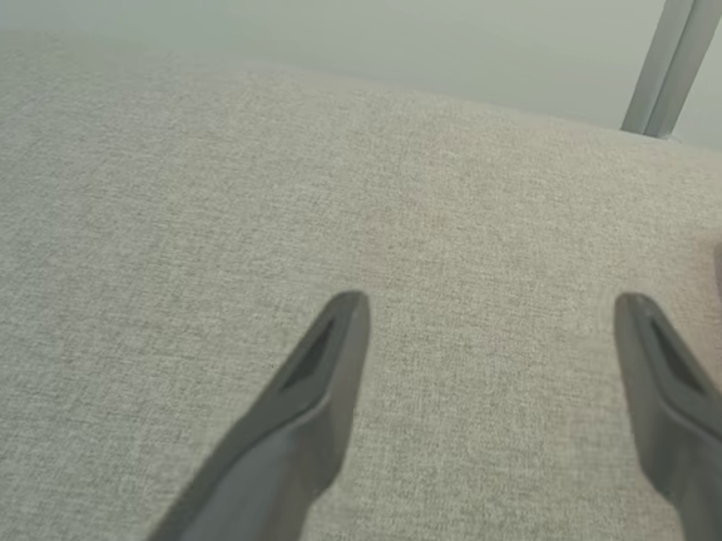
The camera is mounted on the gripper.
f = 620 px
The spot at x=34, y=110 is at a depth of 34.4 cm.
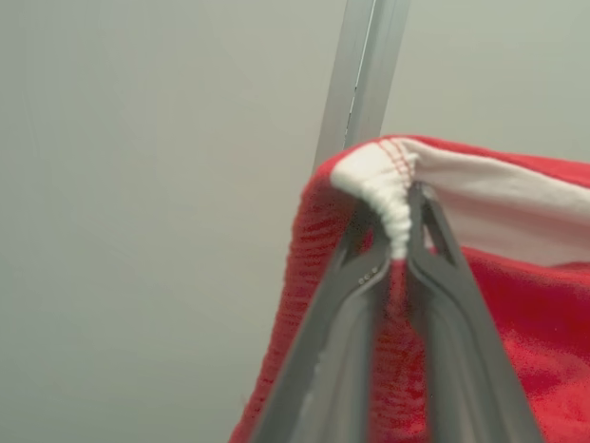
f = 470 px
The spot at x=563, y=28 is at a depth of 52.3 cm.
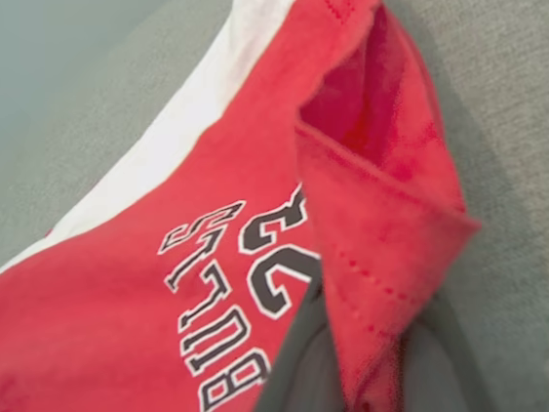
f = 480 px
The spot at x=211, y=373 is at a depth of 12.2 cm.
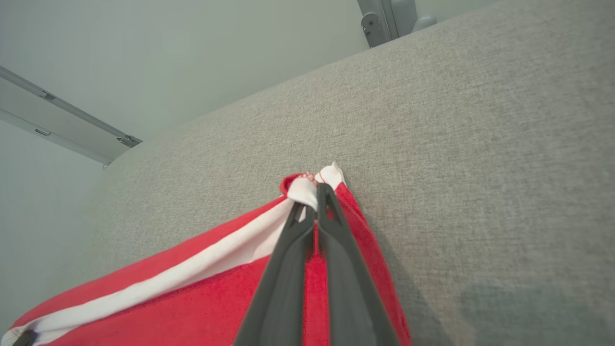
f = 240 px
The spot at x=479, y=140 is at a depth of 13.5 cm.
